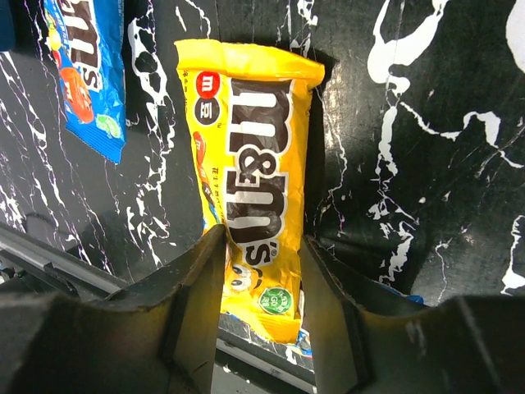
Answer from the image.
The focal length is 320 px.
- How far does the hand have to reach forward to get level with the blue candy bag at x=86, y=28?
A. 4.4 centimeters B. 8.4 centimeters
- B
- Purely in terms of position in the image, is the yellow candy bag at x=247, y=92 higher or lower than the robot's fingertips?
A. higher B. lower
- A
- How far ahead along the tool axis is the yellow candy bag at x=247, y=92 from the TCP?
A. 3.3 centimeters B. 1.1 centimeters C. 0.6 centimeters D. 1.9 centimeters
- A
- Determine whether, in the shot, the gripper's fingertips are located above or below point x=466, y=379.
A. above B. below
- A
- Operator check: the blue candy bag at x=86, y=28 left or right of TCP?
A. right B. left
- B
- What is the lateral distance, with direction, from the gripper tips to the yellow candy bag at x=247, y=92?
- Left 0.5 centimeters
